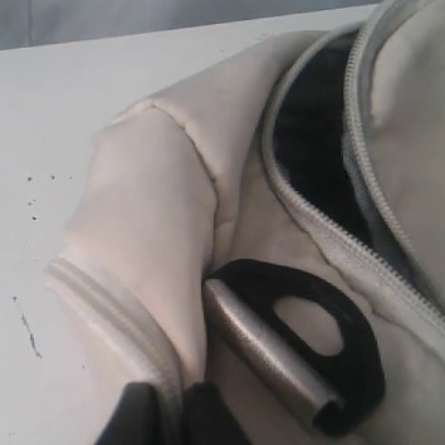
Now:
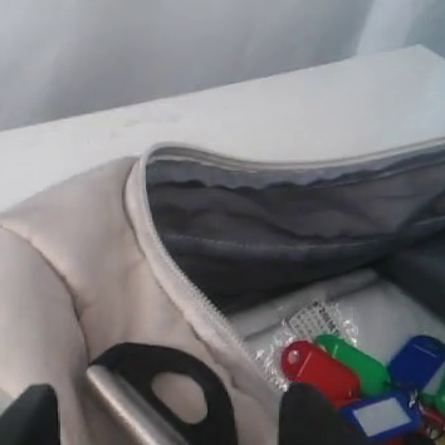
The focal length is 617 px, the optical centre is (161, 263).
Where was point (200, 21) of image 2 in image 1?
out of view
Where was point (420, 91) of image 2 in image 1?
out of view
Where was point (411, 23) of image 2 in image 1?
out of view
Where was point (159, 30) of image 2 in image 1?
out of view
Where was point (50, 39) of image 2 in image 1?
out of view
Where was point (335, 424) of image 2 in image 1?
on the gripper
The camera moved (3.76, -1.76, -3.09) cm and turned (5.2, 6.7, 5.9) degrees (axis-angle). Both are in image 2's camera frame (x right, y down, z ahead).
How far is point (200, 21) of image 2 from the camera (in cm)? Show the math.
In image 1: out of view, so can't triangulate
Depth ≈ 68.7 cm
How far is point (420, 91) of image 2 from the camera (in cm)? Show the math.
In image 1: out of view, so can't triangulate
Depth ≈ 72.8 cm
